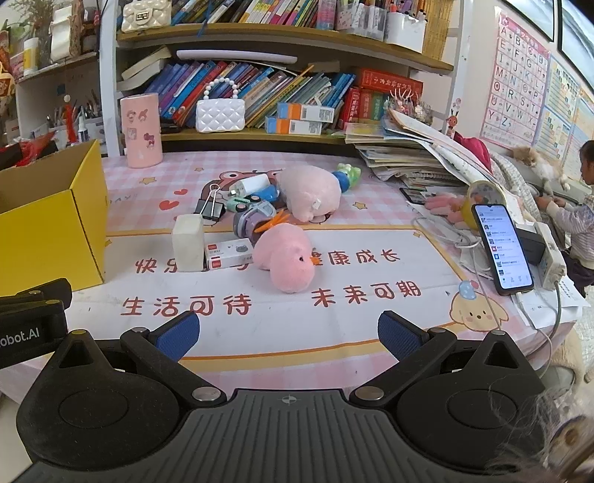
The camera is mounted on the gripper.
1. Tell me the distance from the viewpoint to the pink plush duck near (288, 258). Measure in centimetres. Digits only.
27
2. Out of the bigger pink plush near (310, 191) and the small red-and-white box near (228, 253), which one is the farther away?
bigger pink plush
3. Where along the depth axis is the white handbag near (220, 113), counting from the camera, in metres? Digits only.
0.60
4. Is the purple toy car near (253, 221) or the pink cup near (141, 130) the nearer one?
purple toy car
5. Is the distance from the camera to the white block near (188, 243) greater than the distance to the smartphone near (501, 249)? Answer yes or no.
no
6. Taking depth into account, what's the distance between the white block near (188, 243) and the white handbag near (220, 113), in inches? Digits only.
18
